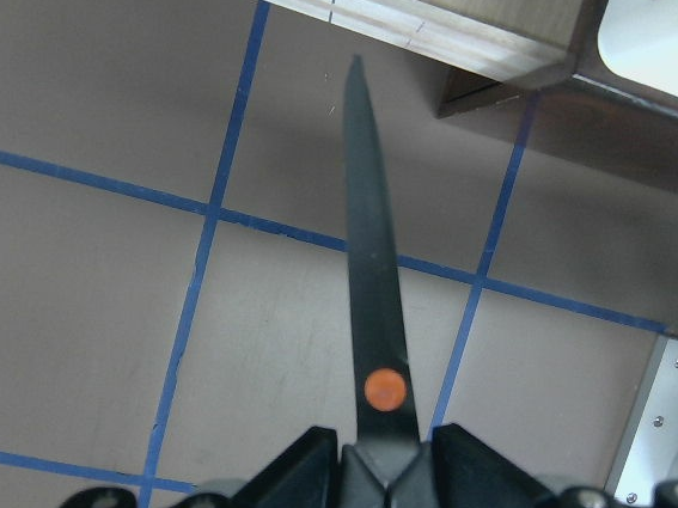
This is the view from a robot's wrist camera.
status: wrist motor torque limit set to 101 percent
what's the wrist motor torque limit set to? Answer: it's set to 101 percent.
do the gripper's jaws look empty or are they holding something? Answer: they look closed around something.
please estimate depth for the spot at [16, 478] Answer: approx. 18.3 inches
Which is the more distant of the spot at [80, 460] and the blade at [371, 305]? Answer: the spot at [80, 460]
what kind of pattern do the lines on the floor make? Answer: a grid of blue lines
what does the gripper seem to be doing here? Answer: it seems to be holding a long, dark, pointed blade-like object over the floor.
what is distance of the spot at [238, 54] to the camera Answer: approx. 17.1 inches
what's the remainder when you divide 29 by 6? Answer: it's 5
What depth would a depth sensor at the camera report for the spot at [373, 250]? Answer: approx. 6.9 inches
